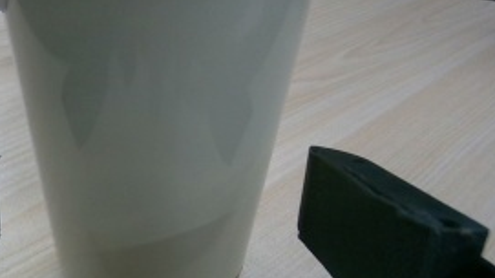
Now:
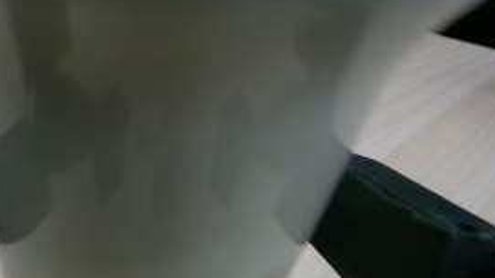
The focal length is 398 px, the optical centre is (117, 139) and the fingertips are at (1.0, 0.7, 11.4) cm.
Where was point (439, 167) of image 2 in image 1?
[449, 113]
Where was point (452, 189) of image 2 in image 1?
[461, 131]
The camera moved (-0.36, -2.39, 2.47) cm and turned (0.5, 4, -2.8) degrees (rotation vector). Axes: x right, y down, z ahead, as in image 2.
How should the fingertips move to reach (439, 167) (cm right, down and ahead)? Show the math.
Same point in image 1: (449, 113)
Lens distortion: small
Without the rotation = (449, 113) rotated by (-0.5, -4, 2.8) degrees = (405, 132)
Parallax in y = 132 - 167 = -35 px
Pixels from centre = 132 - 139 = -7 px
Depth = (focal length × move down - pixels from centre × move ahead) / parallax = (398 × (-2.39) - (-7) × 2.47) / (-35) = (-951.22 - (-17.29)) / (-35) = -933.93 / (-35) = 26.7 cm
Right of the camera ≈ 21.9 cm
Down from the camera ≈ 1.9 cm
Offset = (right, down, depth) - fingertips = (21.9, 1.9, 26.7) - (1.0, 0.7, 11.4) = (20.9, 1.2, 15.3) cm
Would closing now pinch that exact spot? no
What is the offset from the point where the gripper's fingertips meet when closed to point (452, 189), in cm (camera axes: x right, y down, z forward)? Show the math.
Same point in image 1: (461, 131)
Lens distortion: small
Without the rotation = (461, 131) rotated by (-0.5, -4, 2.8) degrees = (415, 150)
Parallax in y = 150 - 189 = -39 px
Pixels from centre = 150 - 139 = 11 px
Depth = (focal length × move down - pixels from centre × move ahead) / parallax = (398 × (-2.39) - 11 × 2.47) / (-39) = (-951.22 - 27.17) / (-39) = -978.39 / (-39) = 25.1 cm
Right of the camera ≈ 21.4 cm
Down from the camera ≈ 3.2 cm
Offset = (right, down, depth) - fingertips = (21.4, 3.2, 25.1) - (1.0, 0.7, 11.4) = (20.4, 2.5, 13.7) cm
Would closing now pinch that exact spot? no
